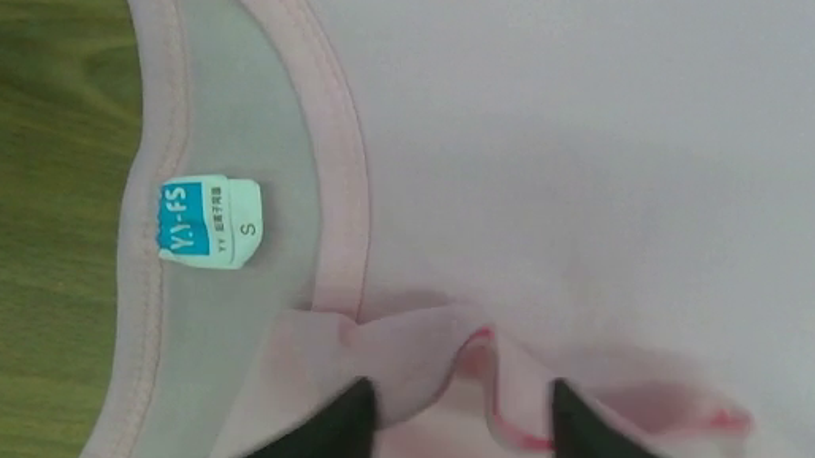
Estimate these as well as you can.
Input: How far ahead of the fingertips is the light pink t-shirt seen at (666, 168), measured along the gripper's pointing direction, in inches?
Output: Approximately 2.9 in.
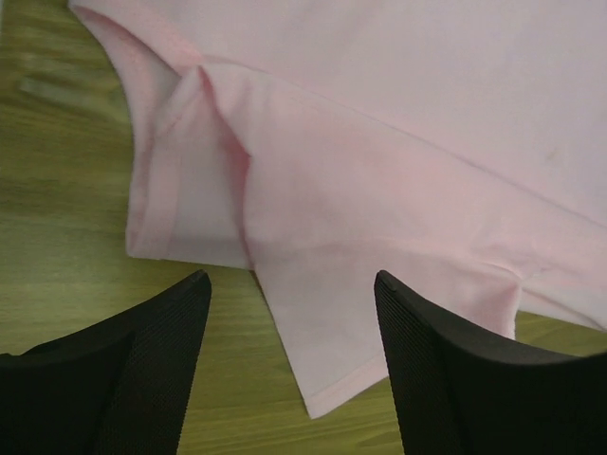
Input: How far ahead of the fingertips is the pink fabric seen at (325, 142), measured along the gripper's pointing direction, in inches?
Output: Approximately 3.6 in.
